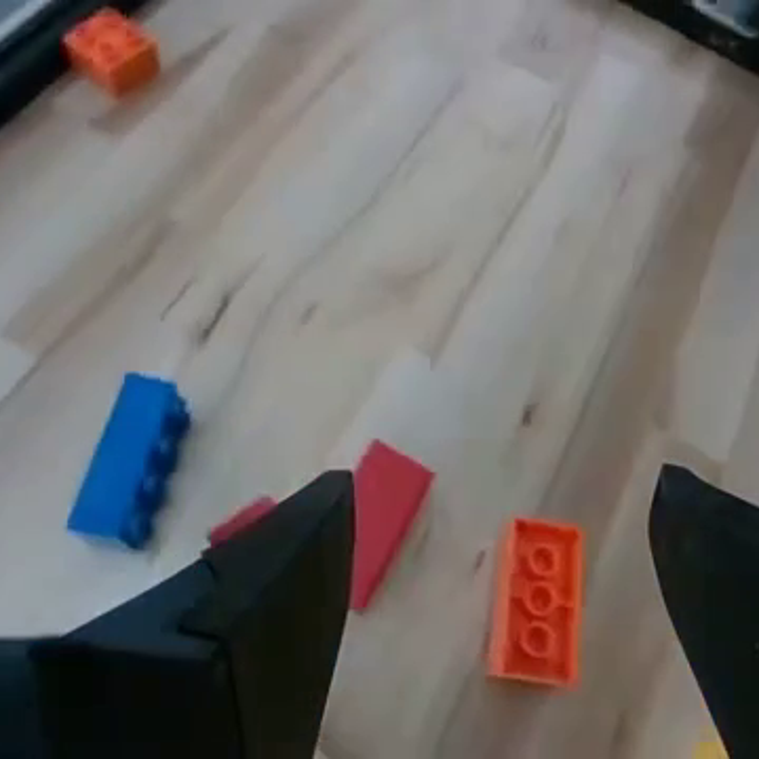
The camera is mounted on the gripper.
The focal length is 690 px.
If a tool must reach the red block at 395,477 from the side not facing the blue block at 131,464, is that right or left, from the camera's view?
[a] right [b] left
[a]
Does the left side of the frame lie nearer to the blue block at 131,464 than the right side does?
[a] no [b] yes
[b]
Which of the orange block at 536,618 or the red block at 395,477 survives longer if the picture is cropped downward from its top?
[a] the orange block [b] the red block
[a]
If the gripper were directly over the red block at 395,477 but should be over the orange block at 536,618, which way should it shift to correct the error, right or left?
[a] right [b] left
[a]
